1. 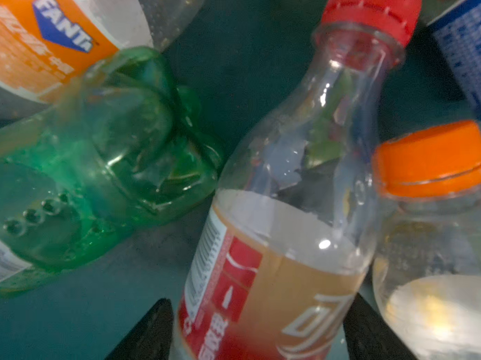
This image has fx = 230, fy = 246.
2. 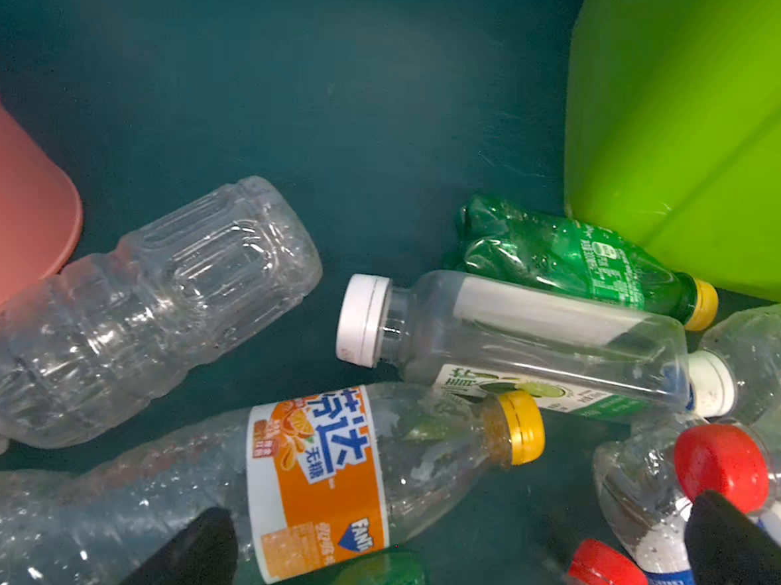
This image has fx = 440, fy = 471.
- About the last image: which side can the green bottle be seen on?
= right
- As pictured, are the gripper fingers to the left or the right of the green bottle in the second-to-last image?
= right
